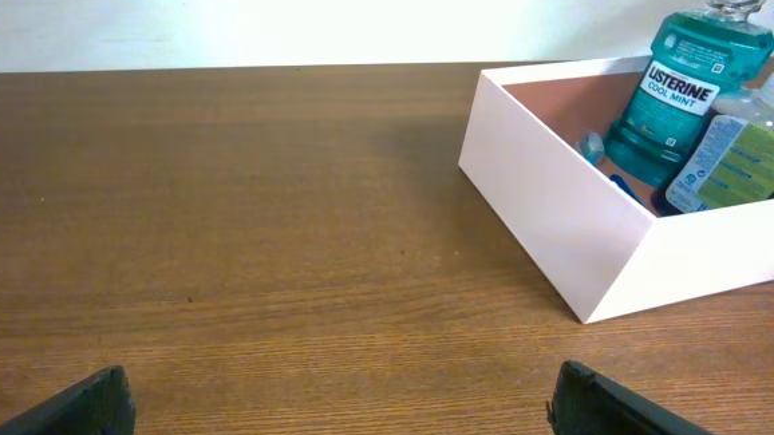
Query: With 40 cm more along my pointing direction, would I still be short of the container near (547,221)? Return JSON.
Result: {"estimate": false}
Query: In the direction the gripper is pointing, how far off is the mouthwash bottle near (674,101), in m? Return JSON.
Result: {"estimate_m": 0.298}
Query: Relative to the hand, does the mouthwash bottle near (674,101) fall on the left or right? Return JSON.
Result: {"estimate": "right"}
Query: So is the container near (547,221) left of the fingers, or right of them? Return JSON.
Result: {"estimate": "right"}
